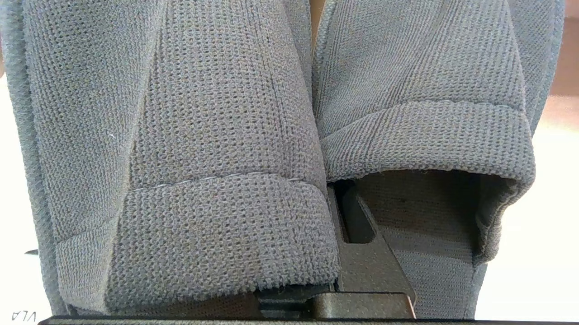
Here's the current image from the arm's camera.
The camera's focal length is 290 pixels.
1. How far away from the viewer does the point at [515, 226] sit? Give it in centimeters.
73.6 centimeters
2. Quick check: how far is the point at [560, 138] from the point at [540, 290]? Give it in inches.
18.7 inches
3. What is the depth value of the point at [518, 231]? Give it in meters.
0.731 meters
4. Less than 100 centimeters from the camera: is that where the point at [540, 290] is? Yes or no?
yes
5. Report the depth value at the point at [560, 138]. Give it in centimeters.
86.4 centimeters
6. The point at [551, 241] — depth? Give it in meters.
0.727 meters
